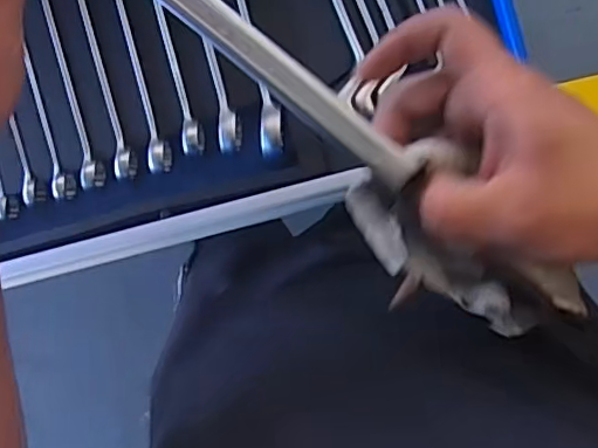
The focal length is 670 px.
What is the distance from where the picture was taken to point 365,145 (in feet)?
0.92

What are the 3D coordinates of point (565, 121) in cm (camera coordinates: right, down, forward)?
(10.8, -4.3, 28.8)

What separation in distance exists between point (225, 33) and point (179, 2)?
21mm

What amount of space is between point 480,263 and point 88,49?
0.36 metres

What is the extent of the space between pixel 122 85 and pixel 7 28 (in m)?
0.31

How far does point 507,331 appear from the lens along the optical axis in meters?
0.34

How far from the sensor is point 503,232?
0.28m

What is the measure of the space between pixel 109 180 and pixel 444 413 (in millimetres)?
358

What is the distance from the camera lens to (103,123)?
1.710 ft

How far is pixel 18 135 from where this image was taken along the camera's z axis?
0.52 m

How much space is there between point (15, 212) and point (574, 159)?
436mm

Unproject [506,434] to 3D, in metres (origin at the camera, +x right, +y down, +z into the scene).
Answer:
(0.073, 0.075, 0.256)

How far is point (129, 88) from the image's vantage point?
0.51 metres

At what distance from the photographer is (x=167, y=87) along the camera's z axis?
1.678 ft

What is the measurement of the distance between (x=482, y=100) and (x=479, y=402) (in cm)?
12.3

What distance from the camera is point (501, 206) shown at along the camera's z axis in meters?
0.28

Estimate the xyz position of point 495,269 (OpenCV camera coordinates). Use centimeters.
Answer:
(8.3, 1.9, 30.0)

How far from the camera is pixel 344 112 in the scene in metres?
0.28
